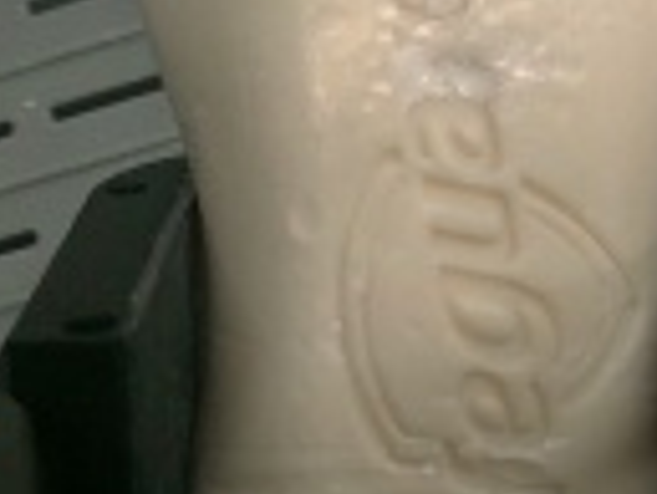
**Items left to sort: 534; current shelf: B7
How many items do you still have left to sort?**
I have 534 items left to sort.

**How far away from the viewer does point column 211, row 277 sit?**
9.2cm

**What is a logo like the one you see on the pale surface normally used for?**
Identifying a brand

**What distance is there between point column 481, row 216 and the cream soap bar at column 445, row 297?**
0.7cm

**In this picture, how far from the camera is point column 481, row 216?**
8.5cm

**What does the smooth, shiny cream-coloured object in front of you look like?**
It looks like a bar of soap, though I can't be certain.

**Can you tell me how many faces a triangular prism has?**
Five faces

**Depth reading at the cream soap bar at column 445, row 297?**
8.5cm

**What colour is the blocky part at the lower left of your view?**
Black

